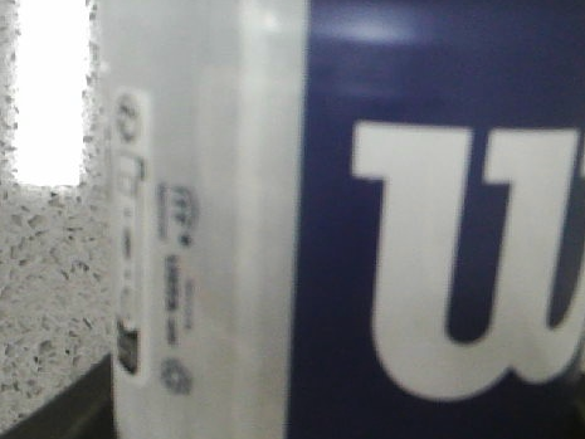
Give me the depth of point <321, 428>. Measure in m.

0.061 m, roughly.

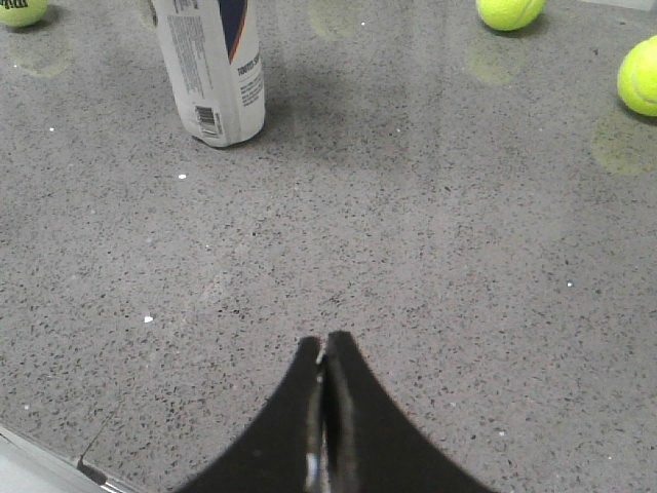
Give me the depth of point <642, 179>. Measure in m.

0.393 m, roughly.

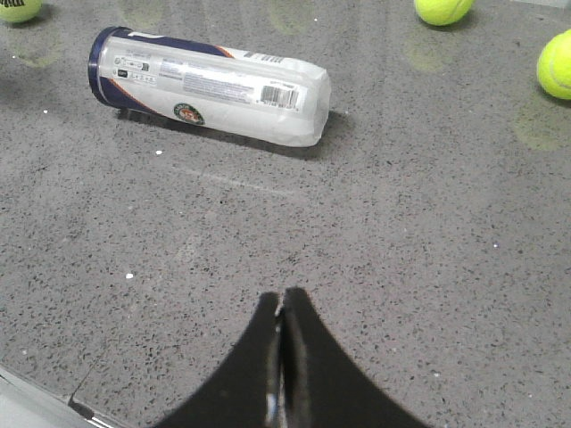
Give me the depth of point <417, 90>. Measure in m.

0.463 m, roughly.

